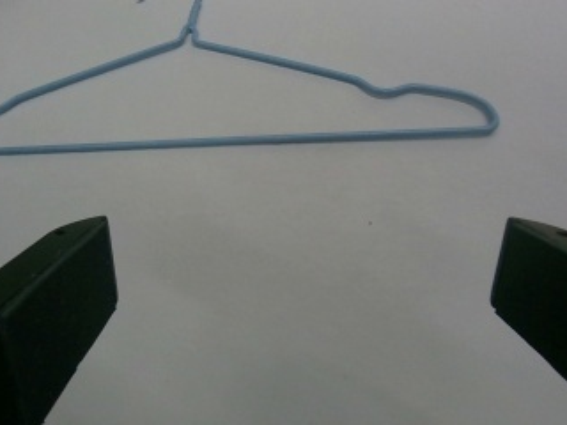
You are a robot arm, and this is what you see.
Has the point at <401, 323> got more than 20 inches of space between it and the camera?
No

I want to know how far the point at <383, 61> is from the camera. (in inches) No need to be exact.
11

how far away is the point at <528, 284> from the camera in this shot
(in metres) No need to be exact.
0.08

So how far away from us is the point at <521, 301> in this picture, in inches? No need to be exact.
3

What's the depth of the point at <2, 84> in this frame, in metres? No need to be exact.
0.28

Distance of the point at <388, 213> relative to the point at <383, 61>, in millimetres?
123

